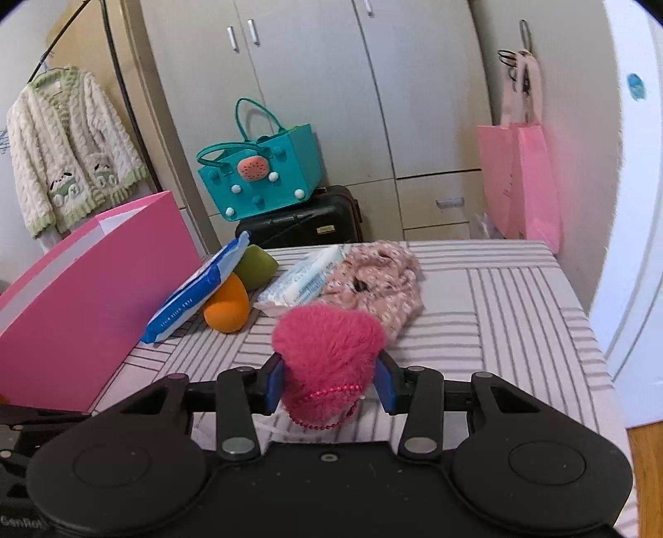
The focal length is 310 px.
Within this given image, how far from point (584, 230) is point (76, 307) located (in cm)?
69.1

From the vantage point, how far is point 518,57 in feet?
1.30

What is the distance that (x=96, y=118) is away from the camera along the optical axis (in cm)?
82.3

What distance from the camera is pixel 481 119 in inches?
30.72

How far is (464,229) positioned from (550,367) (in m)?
0.96

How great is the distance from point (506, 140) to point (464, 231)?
1.633ft

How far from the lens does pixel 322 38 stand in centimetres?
70.1

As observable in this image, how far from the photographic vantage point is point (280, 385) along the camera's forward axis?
0.12 metres

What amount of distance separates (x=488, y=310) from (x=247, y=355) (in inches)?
7.49

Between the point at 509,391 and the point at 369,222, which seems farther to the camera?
the point at 369,222

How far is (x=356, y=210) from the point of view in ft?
3.01

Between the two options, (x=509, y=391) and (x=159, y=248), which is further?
(x=159, y=248)

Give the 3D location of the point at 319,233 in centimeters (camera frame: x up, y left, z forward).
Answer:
(15.4, 2.5, 85.6)

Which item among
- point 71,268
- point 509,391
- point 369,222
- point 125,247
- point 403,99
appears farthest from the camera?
point 369,222

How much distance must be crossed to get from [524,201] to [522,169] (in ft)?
0.20

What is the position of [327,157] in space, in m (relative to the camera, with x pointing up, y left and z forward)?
(0.426, 0.004, 0.938)

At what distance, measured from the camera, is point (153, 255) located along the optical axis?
299 mm

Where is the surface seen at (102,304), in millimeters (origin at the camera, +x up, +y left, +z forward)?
(-15, 215, 236)

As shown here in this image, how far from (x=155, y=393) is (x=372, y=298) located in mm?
170

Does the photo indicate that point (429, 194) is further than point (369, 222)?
No

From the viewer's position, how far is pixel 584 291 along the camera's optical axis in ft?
1.32

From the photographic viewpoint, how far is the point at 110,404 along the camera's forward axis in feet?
0.69

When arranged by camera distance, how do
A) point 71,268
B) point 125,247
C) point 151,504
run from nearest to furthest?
point 151,504 < point 71,268 < point 125,247
